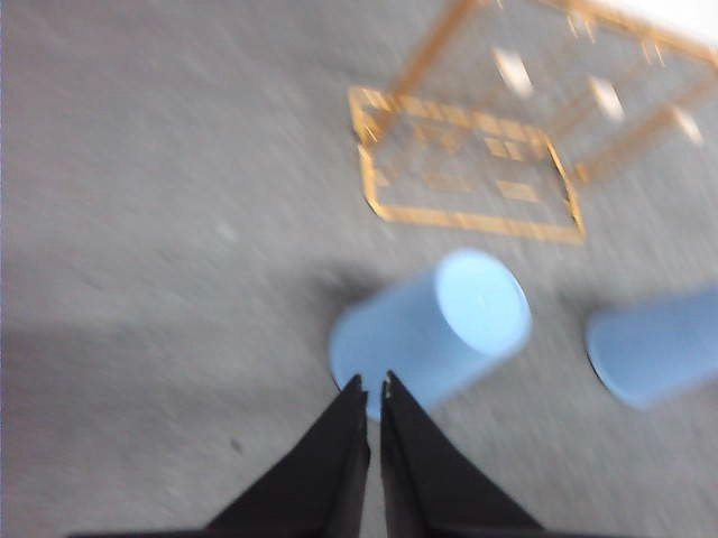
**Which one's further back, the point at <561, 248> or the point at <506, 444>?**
point at <561, 248>

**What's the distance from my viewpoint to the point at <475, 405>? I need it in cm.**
36.3

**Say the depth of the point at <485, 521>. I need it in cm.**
7.0

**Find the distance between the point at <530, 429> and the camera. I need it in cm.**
37.4

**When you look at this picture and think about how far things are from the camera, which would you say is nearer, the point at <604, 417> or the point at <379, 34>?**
point at <604, 417>

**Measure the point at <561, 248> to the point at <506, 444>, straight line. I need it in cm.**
20.6

